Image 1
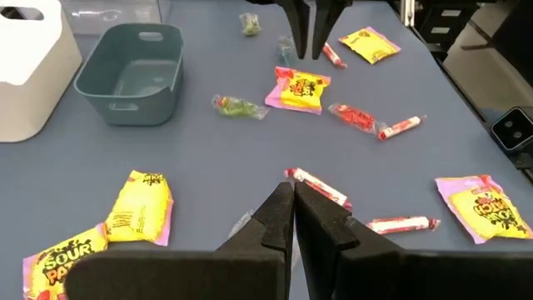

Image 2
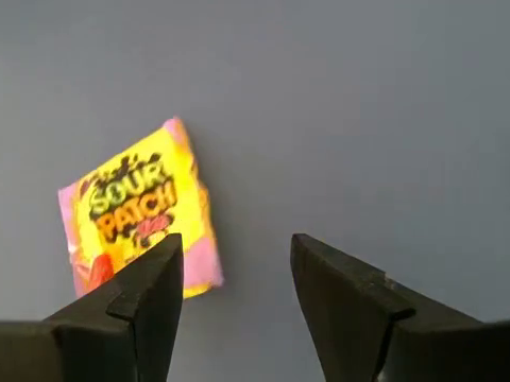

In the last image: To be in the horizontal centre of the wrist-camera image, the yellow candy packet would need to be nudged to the right.
